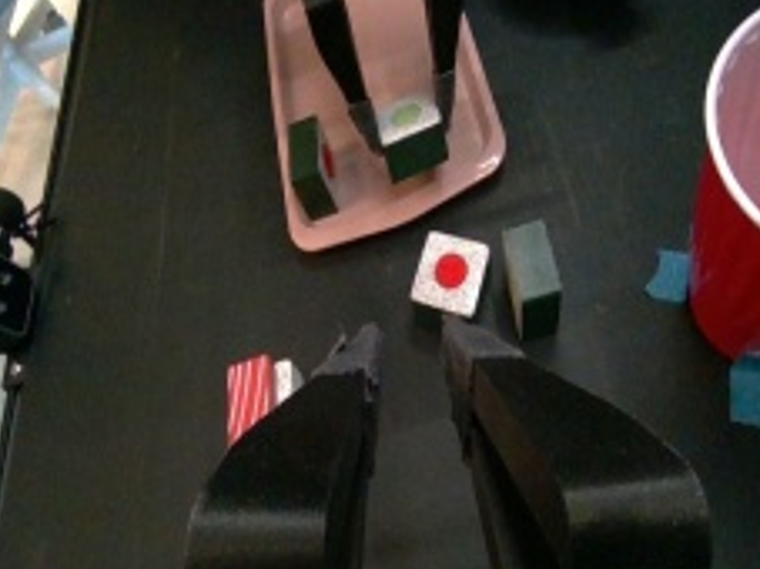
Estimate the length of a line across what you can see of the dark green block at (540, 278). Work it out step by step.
Physical size ~ 2.4 cm
Endpoints: (511, 284), (557, 275)
Size in the image = sqrt((557 - 511)**2 + (284 - 275)**2) = 47 px
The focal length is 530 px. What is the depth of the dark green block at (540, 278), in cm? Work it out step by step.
Depth = focal length * physical size / size in the image = 530 * 2.4 / 47 = 27.1 cm
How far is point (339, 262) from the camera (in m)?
0.359
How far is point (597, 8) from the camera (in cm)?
38.8
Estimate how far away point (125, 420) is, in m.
0.356
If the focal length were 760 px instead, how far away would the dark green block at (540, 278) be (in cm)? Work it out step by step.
Depth = focal length * physical size / size in the image = 760 * 2.4 / 47 = 38.8 cm
